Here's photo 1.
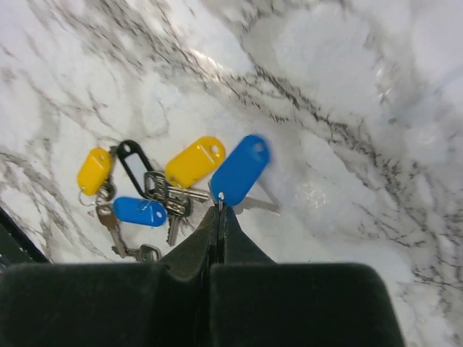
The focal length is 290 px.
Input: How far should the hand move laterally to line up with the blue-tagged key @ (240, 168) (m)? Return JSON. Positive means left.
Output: {"left_m": -0.010}
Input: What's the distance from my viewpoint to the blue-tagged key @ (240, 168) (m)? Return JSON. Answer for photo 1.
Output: {"result_m": 0.156}
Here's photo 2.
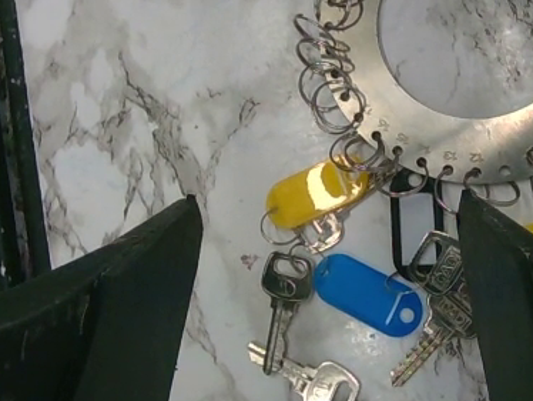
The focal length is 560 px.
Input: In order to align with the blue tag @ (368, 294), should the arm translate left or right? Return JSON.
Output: {"result": "right"}
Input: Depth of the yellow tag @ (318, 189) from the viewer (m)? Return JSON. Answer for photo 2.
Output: {"result_m": 0.246}
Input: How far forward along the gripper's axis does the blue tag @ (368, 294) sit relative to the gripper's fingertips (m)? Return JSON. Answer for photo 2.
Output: {"result_m": 0.020}
